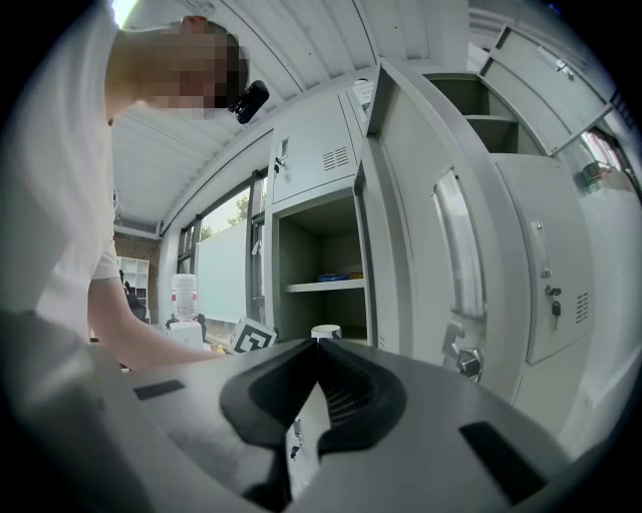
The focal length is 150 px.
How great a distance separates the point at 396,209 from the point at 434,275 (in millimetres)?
88

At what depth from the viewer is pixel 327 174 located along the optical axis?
0.35 metres

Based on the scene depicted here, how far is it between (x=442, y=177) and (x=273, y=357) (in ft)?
0.51

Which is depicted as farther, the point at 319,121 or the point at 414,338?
the point at 319,121

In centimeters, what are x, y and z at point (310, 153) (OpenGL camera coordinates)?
(-3.2, 31.2, -39.0)

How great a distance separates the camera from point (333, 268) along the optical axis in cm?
74.0

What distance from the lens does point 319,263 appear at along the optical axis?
27.70 inches

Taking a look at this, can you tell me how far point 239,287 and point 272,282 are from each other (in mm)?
1411

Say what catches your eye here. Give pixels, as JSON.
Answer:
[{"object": "closed locker", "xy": [542, 250]}]

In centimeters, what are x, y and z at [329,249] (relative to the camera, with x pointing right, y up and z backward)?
(4.1, 5.0, -75.7)

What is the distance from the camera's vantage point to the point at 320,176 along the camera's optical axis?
0.36 m

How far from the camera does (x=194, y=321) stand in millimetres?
1162

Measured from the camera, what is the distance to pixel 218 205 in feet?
6.65

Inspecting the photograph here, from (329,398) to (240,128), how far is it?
2.20 m

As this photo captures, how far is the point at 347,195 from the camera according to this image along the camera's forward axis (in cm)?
34.7

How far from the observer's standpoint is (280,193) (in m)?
0.42

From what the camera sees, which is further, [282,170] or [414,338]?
[282,170]

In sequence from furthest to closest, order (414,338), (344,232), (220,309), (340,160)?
(220,309) > (344,232) > (340,160) > (414,338)
